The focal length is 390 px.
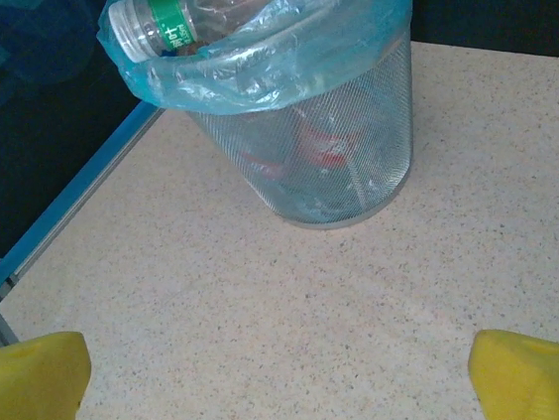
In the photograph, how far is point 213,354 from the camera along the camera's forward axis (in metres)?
0.451

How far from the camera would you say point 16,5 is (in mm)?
588

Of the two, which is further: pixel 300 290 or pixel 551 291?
pixel 300 290

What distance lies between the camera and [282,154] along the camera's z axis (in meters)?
0.354

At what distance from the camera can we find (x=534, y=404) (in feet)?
0.240

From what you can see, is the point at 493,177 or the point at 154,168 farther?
the point at 154,168

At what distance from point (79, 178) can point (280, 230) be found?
0.469 metres

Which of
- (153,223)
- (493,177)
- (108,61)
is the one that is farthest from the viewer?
(108,61)

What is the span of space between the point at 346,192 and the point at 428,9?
0.324 meters

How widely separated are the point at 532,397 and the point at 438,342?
0.334 m

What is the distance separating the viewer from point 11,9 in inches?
22.99

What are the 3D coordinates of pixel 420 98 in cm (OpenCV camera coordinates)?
(19.5, -15.4, 53.7)

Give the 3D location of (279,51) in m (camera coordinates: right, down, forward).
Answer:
(0.000, -0.101, 0.245)

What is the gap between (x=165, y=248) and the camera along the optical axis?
0.562m

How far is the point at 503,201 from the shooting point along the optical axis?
425 mm

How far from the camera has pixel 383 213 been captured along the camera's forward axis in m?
0.468

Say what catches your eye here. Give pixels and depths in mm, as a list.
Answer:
- bin [350,154]: 365 mm
